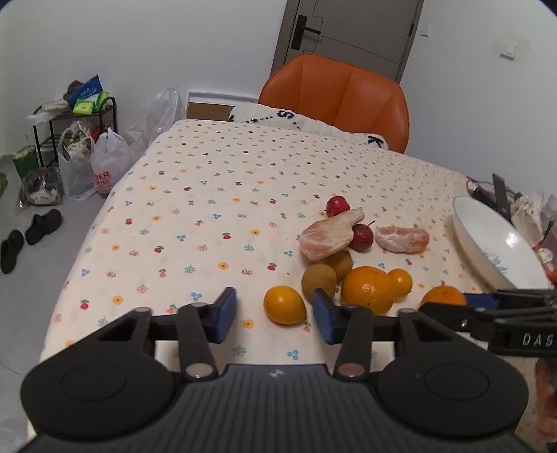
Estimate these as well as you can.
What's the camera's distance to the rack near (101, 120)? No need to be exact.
118 cm
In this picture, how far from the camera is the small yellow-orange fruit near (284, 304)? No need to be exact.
15 cm
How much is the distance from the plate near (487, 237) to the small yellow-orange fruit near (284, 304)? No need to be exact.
36 cm
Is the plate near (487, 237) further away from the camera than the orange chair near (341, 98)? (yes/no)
No
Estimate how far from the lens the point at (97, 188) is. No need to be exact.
118 cm
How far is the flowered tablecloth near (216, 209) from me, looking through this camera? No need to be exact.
24 cm
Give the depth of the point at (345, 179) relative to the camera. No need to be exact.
34 cm
